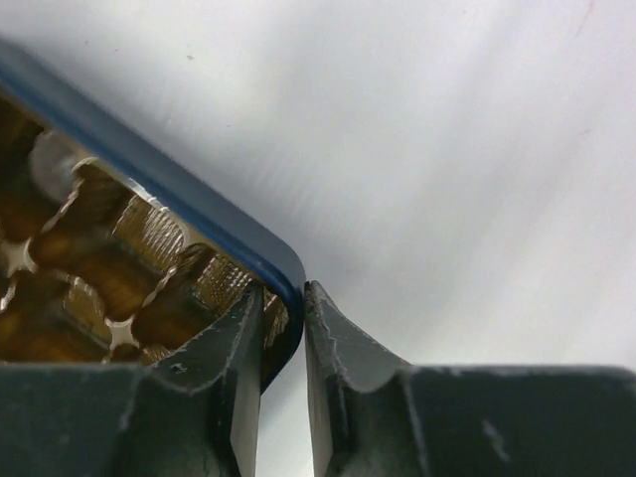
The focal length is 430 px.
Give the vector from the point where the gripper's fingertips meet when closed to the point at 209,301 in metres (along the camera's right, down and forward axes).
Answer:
(-0.032, 0.008, 0.022)

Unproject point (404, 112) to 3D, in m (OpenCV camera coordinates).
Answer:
(0.035, -0.052, 0.179)

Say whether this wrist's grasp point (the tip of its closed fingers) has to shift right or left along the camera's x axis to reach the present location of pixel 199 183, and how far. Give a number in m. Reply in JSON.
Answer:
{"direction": "left", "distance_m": 0.037}

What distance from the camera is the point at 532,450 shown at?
31 mm

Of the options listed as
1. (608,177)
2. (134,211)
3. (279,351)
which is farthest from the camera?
(608,177)

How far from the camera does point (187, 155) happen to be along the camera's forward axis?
0.18m

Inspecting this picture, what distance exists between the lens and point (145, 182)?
139 mm

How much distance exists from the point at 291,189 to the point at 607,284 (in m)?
0.14

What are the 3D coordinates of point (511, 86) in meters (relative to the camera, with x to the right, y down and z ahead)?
(0.078, -0.061, 0.178)

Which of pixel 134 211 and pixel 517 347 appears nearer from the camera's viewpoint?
pixel 134 211

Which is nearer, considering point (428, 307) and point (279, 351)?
point (279, 351)

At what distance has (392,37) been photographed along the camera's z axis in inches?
6.89

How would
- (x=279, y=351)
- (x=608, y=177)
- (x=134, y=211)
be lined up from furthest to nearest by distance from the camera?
1. (x=608, y=177)
2. (x=134, y=211)
3. (x=279, y=351)

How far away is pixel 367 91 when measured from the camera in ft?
0.58

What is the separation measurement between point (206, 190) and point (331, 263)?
0.06 m

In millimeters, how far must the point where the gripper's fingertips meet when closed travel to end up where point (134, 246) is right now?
64

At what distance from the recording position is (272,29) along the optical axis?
0.17 metres

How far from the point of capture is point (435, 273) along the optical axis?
18.9cm

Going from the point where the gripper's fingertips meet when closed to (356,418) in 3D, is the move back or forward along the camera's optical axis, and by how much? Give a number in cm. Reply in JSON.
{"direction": "back", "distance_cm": 10.1}

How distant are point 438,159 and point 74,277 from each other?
153 mm

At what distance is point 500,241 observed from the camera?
187mm

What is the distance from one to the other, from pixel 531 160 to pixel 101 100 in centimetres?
18.1

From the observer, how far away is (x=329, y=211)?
0.605 feet

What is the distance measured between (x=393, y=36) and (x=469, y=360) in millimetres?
142

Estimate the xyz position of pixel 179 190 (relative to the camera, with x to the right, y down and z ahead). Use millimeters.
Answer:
(-49, -17, 150)

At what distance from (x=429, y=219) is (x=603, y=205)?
7.1 centimetres
